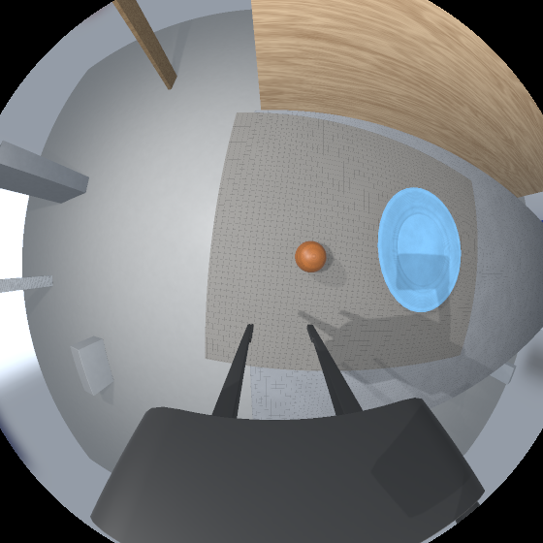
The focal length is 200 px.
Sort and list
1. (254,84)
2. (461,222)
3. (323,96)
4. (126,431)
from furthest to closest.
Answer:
(126,431) → (254,84) → (323,96) → (461,222)

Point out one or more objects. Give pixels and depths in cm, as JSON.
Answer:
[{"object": "ball", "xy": [310, 256], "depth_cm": 23.7}, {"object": "plate", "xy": [418, 249], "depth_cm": 27.3}]

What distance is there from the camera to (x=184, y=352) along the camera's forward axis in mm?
1261

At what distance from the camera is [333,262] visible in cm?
27.9

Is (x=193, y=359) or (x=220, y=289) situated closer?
(x=220, y=289)

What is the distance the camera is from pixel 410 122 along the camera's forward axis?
0.442 m

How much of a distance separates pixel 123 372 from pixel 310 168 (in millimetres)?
2088

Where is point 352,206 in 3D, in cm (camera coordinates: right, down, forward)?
(12.6, -10.2, 27.5)

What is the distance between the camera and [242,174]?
275mm

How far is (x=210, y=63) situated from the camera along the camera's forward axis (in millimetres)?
1145

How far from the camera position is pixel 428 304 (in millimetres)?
266

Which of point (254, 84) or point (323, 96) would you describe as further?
point (254, 84)

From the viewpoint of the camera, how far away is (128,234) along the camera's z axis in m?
1.230

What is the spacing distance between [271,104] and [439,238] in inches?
24.81

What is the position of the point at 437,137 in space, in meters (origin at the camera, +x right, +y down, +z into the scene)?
(0.686, -0.554, 0.454)

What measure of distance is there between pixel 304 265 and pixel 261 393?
0.754 ft

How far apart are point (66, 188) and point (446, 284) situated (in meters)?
2.520

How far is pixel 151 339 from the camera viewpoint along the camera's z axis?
1262 millimetres
